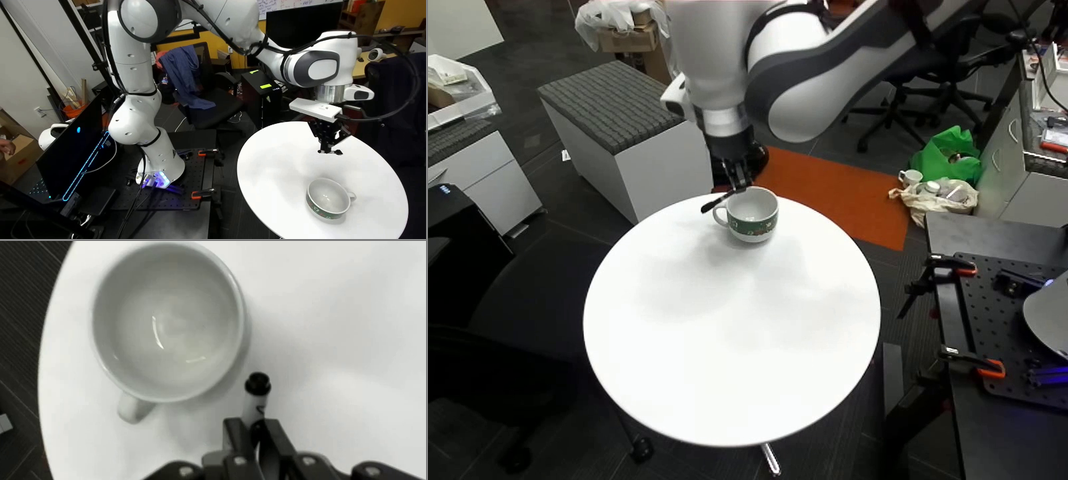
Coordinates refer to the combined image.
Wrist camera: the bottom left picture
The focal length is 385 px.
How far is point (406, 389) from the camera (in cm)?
32.5
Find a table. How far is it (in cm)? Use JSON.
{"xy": [367, 359], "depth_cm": 32.9}
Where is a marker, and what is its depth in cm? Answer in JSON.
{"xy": [257, 403], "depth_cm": 15.9}
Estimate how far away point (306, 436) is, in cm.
35.1
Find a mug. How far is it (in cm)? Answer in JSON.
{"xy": [170, 322], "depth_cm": 34.9}
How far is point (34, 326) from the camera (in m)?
1.190
